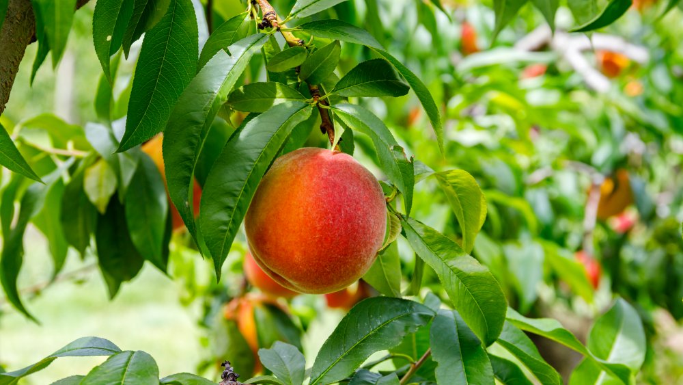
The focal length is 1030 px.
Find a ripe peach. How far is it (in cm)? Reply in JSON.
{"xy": [315, 220], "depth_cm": 52.7}
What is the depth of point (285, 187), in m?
0.53
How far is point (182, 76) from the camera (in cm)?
55.0
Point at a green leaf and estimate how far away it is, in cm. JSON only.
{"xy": [200, 120], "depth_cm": 50.6}
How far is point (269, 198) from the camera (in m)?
0.54
